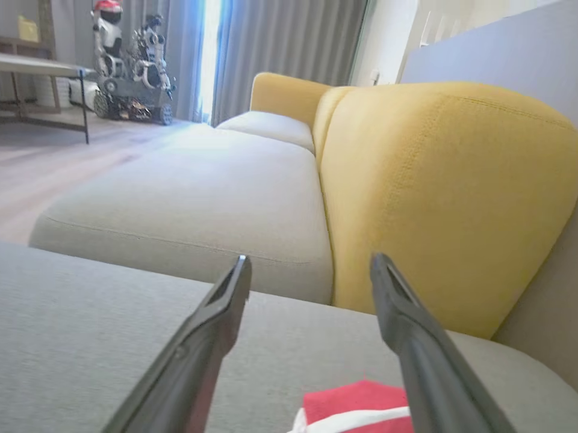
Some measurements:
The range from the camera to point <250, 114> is 2.30m.
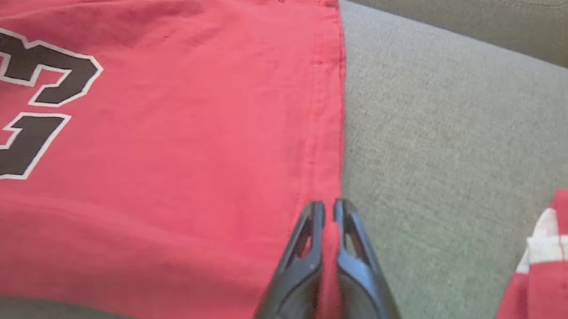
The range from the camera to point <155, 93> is 0.21m.
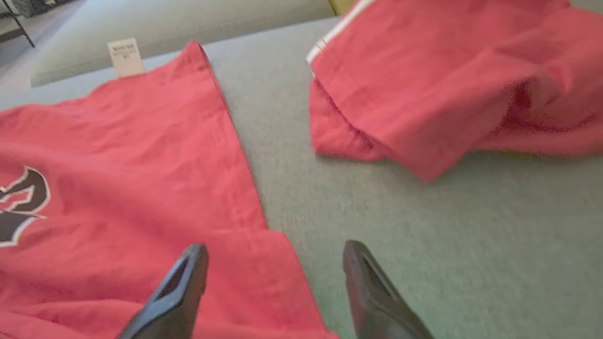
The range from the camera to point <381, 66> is 0.22m.
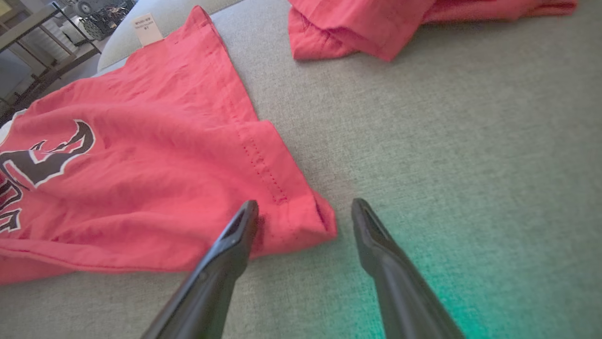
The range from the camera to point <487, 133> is 0.10m.
